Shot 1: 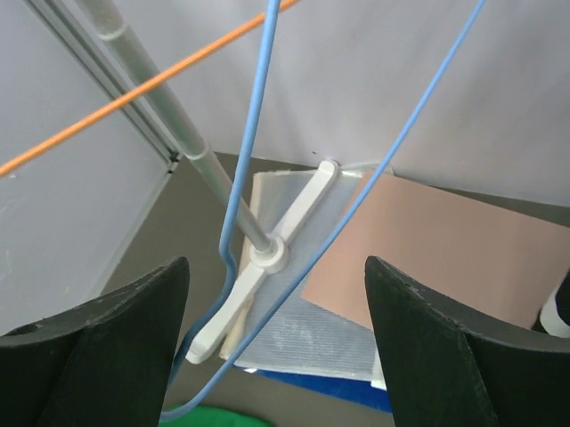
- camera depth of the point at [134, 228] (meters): 0.686
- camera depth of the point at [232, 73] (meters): 0.492
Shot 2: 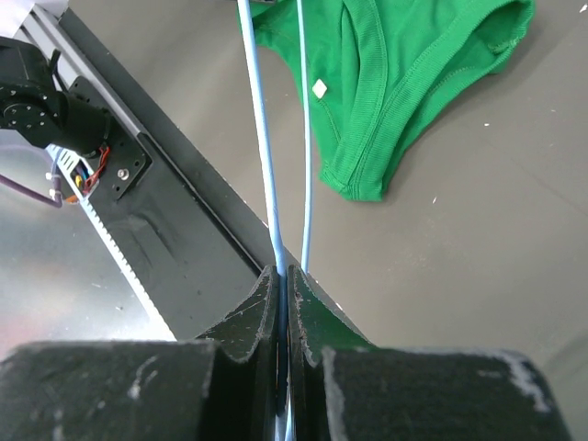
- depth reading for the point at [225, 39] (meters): 0.409
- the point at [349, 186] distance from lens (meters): 0.303
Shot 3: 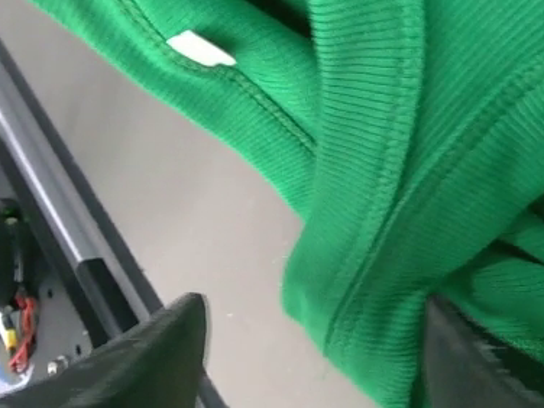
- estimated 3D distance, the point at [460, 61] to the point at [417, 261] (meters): 0.049
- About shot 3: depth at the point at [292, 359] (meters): 0.206
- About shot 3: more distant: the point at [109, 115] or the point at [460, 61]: point at [109, 115]
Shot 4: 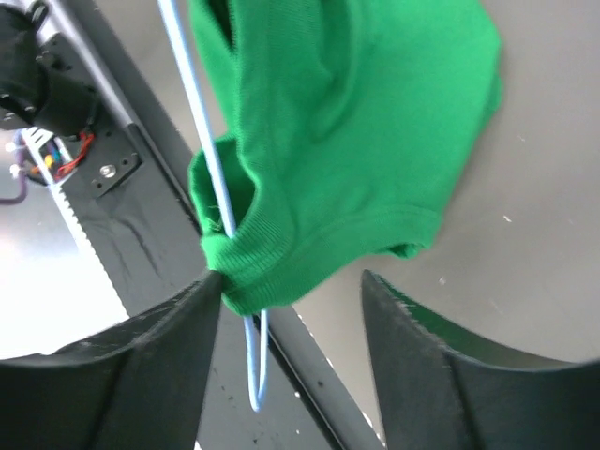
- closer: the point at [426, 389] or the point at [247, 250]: point at [426, 389]
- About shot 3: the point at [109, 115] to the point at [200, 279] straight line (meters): 0.103
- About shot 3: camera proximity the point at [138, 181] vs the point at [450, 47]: point at [450, 47]
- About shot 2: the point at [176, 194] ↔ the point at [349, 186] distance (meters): 0.208
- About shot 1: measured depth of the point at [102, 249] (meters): 0.674
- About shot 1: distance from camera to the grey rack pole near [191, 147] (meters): 0.320
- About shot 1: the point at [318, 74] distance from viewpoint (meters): 0.439
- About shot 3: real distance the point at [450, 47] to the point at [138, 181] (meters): 0.191
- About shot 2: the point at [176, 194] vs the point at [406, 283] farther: point at [176, 194]
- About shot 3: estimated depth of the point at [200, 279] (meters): 0.244
